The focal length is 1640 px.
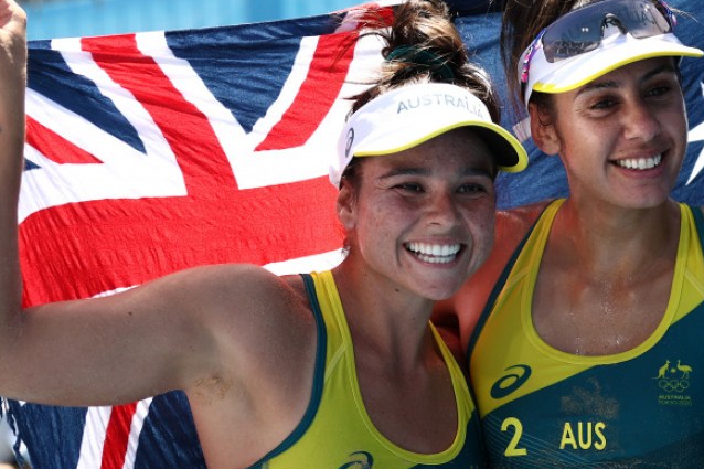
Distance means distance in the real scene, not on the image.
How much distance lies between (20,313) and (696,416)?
1156 millimetres

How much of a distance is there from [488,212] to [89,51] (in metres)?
1.01

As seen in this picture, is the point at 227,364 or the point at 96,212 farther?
the point at 96,212

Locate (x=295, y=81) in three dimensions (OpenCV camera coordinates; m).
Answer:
(-0.12, -0.32, 3.49)

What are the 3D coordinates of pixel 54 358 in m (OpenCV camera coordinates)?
(-0.44, 0.18, 2.45)

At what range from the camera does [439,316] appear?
10.2 ft

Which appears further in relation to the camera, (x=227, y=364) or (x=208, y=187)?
(x=208, y=187)

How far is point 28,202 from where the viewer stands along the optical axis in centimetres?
320

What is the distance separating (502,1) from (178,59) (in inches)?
26.9

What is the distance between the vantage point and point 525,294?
2.96 m

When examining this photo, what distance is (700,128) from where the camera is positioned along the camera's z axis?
350cm

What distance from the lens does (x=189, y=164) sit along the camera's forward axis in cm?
340

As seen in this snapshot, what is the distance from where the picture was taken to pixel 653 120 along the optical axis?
282 cm

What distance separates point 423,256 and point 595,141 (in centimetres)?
39

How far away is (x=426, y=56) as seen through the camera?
9.65 ft

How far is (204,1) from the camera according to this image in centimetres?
623

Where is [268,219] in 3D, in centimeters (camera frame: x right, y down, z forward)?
(-17, -3, 340)

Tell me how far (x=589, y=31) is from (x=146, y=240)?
1.00 metres

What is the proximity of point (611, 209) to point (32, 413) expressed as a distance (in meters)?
1.16

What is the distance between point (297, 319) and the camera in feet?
8.79
